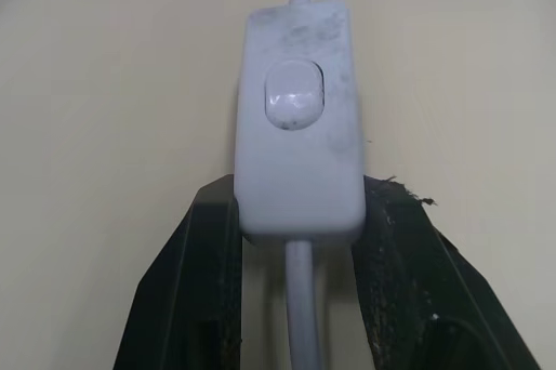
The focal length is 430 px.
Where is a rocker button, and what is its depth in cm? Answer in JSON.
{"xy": [293, 95], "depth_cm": 8.4}
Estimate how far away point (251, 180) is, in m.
0.079
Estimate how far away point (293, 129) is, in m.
0.082
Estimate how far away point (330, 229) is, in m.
0.073
